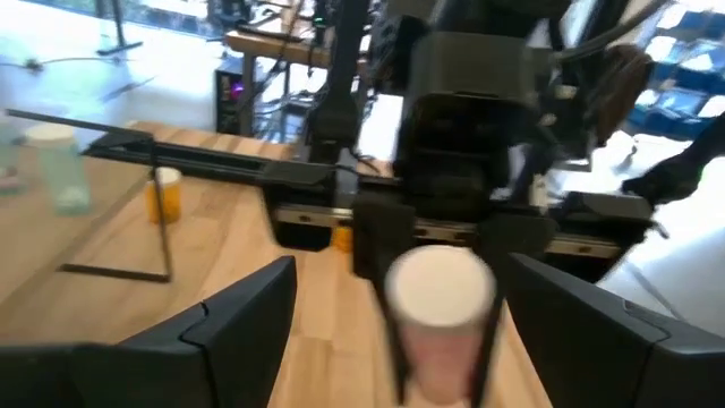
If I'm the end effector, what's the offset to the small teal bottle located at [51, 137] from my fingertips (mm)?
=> left by 218 mm, up by 17 mm and forward by 143 mm
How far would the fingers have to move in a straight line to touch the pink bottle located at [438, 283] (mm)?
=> 14 mm
